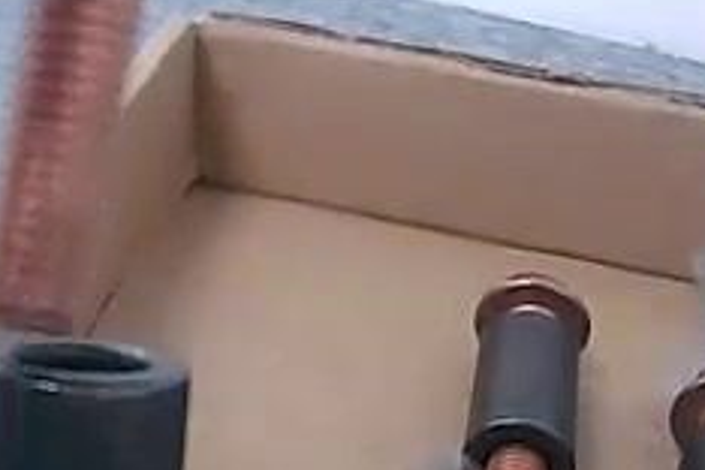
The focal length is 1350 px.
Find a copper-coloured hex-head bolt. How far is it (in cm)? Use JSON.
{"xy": [531, 323], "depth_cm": 25.7}
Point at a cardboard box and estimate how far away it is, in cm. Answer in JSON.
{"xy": [323, 194], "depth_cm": 31.1}
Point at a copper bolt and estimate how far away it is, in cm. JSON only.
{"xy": [82, 22], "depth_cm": 10.6}
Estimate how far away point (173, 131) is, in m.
0.296
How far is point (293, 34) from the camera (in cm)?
29.6
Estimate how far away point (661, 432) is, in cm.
25.6
